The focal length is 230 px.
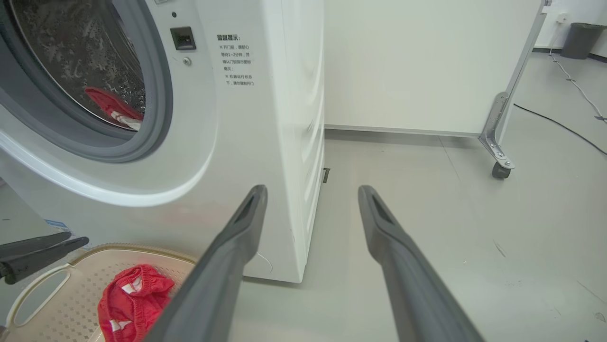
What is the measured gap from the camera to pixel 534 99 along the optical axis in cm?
113.8

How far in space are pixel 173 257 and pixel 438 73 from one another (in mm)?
798

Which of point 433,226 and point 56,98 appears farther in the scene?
point 433,226

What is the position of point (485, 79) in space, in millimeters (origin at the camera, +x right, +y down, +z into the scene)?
(527, -256, 658)

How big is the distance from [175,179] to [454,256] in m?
0.566

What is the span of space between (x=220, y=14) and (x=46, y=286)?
0.469 m

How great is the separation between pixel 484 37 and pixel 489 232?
0.497m

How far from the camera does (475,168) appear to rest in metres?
0.738

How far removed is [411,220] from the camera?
23.07 inches

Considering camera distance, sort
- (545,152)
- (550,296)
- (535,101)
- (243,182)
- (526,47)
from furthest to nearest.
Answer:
1. (535,101)
2. (545,152)
3. (526,47)
4. (550,296)
5. (243,182)

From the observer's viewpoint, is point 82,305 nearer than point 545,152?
Yes

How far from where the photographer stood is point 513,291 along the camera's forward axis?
0.433 m

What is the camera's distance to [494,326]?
389 mm

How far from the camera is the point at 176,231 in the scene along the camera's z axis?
0.389m

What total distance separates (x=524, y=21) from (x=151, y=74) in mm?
817

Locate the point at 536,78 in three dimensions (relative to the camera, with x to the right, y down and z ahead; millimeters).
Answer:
(1456, -559, 1388)

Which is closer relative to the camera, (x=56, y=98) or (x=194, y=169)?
(x=194, y=169)

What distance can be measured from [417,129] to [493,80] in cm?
24.7

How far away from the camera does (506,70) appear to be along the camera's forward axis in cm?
63.0

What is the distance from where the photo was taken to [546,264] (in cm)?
47.0

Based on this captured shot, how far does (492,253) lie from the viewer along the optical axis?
50.0cm

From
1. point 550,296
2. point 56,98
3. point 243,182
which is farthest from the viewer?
point 550,296

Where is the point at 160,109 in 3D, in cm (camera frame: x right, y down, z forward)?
(-15.8, -6.6, 26.2)
